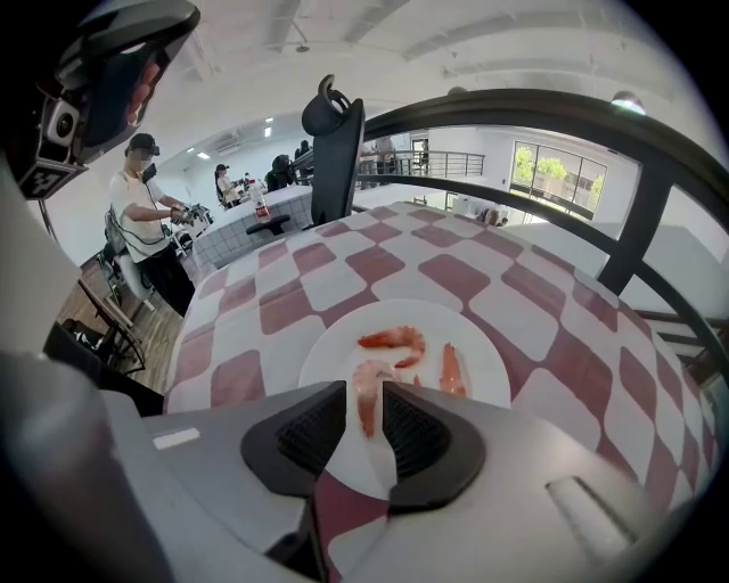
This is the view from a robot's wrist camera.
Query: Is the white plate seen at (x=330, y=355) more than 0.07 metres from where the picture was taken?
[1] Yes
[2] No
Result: 1
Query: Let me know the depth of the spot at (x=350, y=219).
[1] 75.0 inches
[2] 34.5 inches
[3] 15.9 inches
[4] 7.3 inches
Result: 3
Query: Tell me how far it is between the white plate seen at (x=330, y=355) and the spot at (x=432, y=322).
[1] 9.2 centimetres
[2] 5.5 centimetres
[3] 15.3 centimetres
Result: 1
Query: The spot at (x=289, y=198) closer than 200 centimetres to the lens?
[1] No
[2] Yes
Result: 2
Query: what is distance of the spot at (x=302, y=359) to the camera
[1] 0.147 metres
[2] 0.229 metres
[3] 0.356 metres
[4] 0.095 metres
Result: 1
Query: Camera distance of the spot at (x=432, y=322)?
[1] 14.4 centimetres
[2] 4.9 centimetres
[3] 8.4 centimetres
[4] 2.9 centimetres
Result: 1
